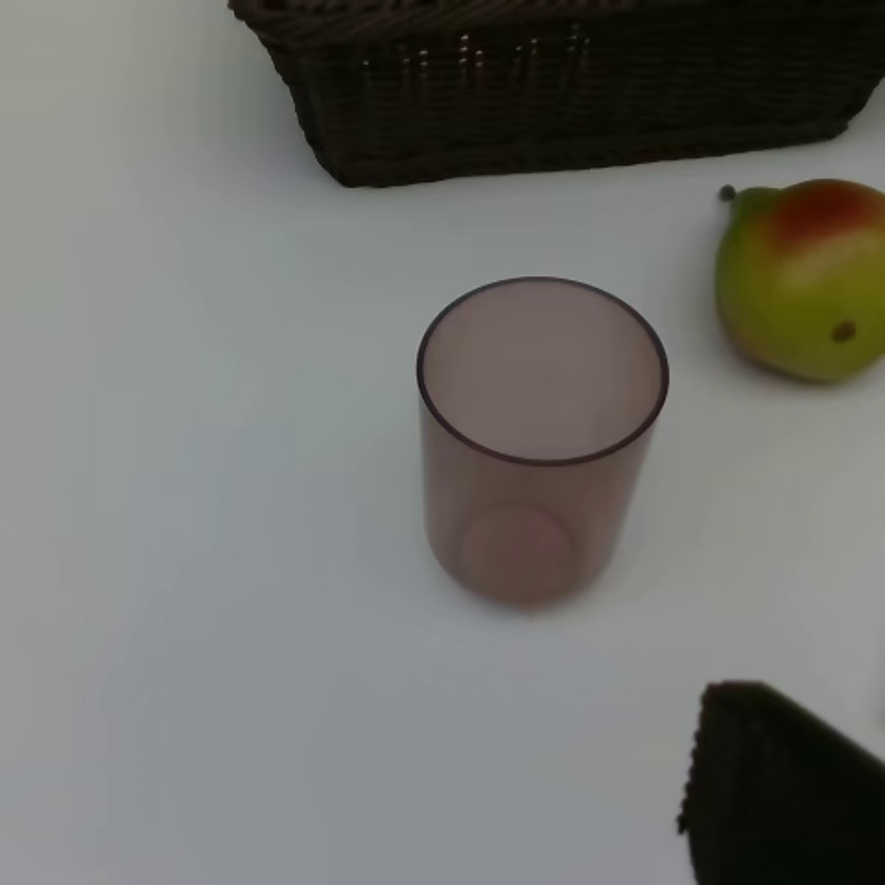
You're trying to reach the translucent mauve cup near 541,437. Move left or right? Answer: right
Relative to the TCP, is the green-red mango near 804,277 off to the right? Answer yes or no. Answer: yes
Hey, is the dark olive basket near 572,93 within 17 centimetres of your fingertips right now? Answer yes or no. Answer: no
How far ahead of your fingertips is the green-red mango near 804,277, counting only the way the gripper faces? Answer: 29.1 centimetres
